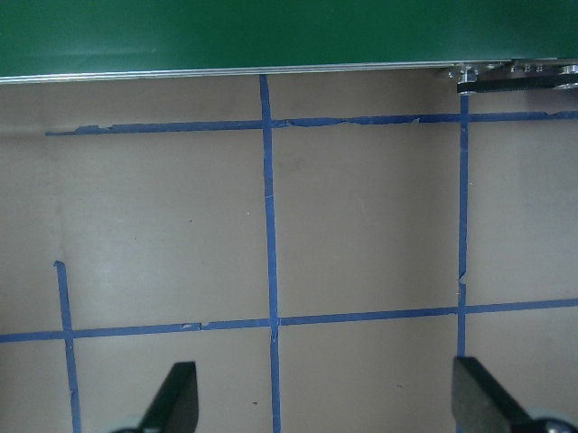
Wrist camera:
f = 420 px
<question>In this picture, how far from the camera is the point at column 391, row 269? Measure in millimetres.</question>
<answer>The depth is 521 mm.</answer>
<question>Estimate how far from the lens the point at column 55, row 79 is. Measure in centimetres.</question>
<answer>It's about 40.5 cm away.</answer>
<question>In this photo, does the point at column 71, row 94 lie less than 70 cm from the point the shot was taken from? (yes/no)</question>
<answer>Yes.</answer>
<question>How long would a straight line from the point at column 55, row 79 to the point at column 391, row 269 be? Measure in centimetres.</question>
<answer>About 42.0 cm apart.</answer>
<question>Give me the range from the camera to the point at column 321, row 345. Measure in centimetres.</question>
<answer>52.5 cm or so.</answer>
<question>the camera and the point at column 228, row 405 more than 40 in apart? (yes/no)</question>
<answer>No.</answer>
